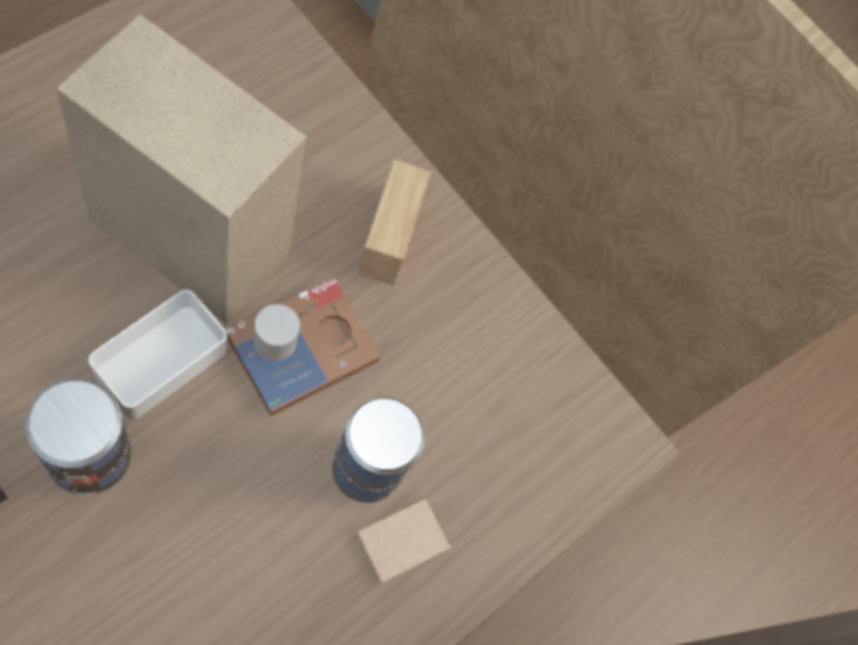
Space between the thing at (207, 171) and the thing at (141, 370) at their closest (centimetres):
0.8
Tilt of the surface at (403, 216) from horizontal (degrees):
0
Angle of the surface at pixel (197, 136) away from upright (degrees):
90
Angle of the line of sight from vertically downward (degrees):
24
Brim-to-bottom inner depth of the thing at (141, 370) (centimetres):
3.7
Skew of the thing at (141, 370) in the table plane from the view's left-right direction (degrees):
42
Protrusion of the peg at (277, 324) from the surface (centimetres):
4.2
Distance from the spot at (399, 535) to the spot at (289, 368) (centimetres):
18.5
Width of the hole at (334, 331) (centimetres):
3.3
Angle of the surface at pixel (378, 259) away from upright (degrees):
1
